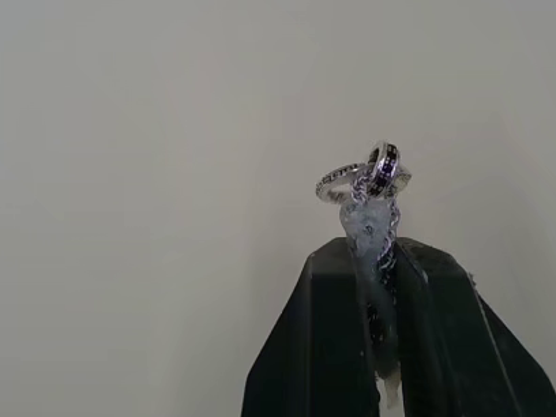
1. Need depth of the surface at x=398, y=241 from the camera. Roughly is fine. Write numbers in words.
Nine centimetres.
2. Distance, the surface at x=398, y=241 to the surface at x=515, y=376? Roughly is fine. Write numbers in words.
Three centimetres.
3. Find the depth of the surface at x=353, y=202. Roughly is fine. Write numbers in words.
Nine centimetres.
